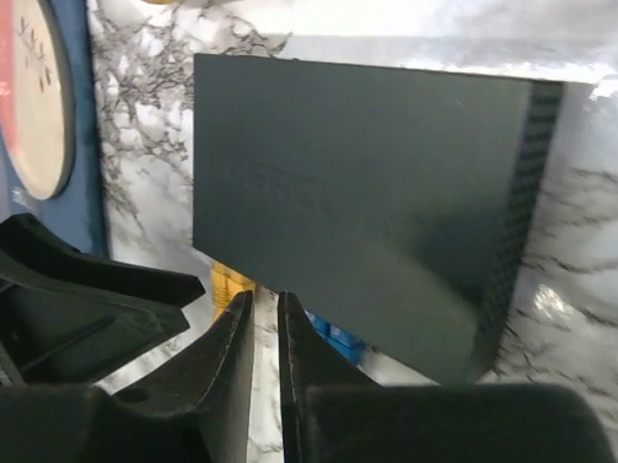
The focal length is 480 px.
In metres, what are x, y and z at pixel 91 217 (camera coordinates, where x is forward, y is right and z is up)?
(0.389, -0.180, 0.011)

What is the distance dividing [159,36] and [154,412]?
0.916ft

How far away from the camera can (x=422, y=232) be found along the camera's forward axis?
157 mm

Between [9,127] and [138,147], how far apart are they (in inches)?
10.28

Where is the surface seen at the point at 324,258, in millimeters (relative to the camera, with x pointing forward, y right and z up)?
(190, 6, -11)

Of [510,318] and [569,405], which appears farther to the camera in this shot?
[510,318]

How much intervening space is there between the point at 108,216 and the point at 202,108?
205 millimetres

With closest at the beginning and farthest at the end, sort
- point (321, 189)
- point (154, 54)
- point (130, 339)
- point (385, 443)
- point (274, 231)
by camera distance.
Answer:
point (385, 443) < point (321, 189) < point (274, 231) < point (130, 339) < point (154, 54)

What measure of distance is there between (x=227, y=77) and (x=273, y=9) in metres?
0.039

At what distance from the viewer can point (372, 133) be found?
16.3 cm

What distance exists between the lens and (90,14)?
34.8 centimetres

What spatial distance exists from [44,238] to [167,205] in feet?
0.259

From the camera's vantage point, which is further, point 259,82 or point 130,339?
point 130,339

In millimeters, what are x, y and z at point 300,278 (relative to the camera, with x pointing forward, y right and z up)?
(202, -4, -19)

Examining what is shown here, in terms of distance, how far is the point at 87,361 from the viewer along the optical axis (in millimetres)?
239

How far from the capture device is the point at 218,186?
0.231 metres

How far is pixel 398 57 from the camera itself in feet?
0.588

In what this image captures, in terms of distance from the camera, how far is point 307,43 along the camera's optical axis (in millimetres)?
208

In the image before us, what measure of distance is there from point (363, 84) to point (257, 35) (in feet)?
0.297

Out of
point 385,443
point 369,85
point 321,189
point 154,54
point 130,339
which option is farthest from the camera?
point 154,54

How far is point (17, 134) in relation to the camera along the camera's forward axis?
0.487m

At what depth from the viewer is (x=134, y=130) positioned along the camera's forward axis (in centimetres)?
33.2

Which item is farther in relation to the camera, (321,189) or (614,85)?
(321,189)
